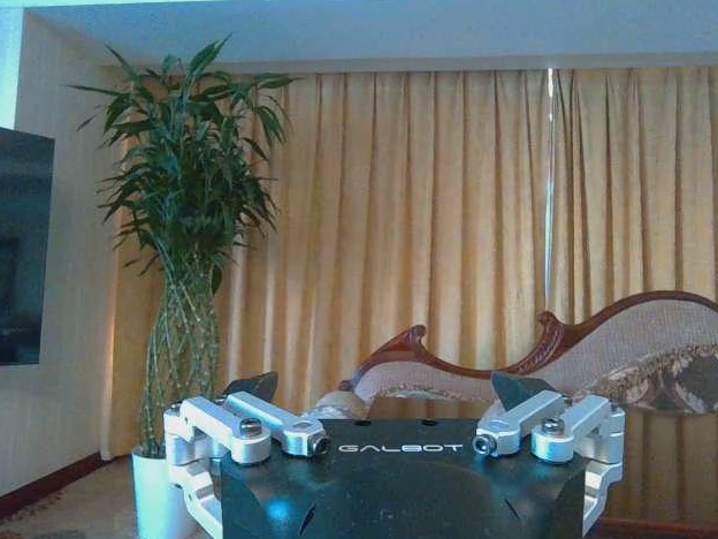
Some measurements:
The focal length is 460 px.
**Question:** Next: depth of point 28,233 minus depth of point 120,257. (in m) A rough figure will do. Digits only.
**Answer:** -0.9

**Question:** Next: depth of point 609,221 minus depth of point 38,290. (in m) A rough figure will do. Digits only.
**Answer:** 0.6

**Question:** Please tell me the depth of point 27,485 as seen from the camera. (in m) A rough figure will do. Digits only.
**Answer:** 2.1

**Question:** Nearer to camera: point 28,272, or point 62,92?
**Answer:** point 28,272

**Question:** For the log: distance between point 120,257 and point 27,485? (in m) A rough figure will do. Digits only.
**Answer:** 1.2

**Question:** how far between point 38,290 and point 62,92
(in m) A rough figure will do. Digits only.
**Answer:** 1.1

